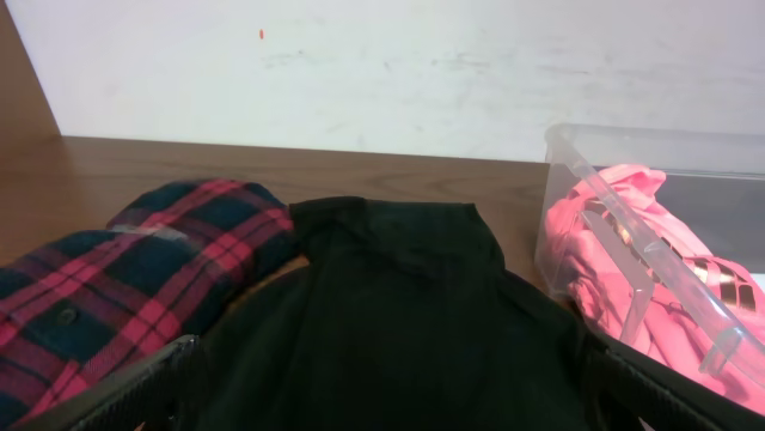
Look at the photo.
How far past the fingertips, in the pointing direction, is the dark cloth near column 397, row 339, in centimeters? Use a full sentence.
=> Looking down the gripper's axis, the fingertips are behind the dark cloth near column 397, row 339 by 12 cm.
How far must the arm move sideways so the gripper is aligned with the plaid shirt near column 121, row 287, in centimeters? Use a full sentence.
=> The lateral shift required before the jaws line up with the plaid shirt near column 121, row 287 is 17 cm left.
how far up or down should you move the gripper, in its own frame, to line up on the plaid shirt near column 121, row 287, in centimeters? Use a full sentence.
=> For the arm to point straight at the plaid shirt near column 121, row 287, its up/down shift in the gripper frame is 8 cm down.
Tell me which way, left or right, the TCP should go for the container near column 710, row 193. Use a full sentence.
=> To center on the container near column 710, row 193, the arm must translate right.
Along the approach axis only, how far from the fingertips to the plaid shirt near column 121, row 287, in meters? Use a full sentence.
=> To be level with the plaid shirt near column 121, row 287, the gripper must still advance 0.13 m.
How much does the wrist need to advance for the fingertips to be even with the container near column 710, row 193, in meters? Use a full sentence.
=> Counting only the direction the gripper points, the container near column 710, row 193 is ahead of the jaw tips by 0.27 m.
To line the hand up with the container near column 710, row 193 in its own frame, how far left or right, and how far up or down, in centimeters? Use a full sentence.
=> To line the gripper up with the container near column 710, row 193 in its own frame, it should move 31 cm right and 7 cm down.
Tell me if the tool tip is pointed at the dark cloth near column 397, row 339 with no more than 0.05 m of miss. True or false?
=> False
